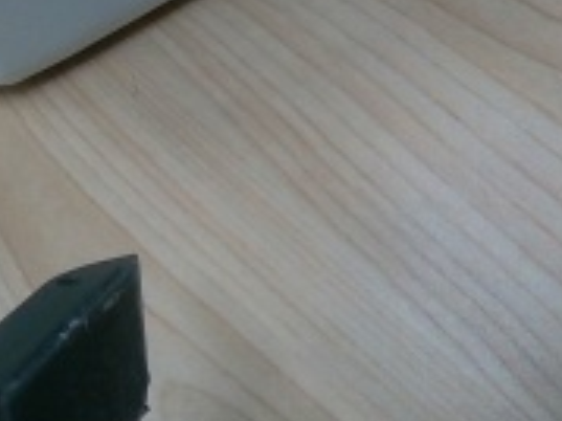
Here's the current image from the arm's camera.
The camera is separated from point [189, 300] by 139 mm.
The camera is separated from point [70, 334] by 75 mm.
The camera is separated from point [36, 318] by 77 mm.
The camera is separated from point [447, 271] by 131 mm.
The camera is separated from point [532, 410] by 110 mm.
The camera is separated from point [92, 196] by 163 mm.
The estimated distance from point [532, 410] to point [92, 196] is 107 mm.
